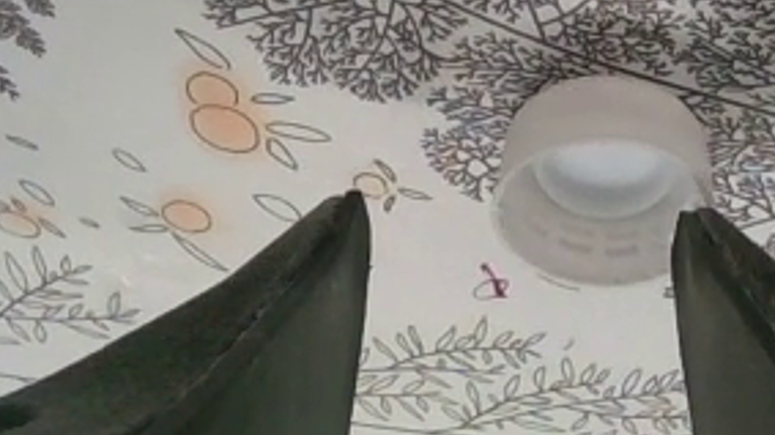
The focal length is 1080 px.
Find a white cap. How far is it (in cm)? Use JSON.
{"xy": [601, 173], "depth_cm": 15.6}
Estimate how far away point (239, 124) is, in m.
0.169
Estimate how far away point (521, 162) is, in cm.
15.5
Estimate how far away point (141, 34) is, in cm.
16.0
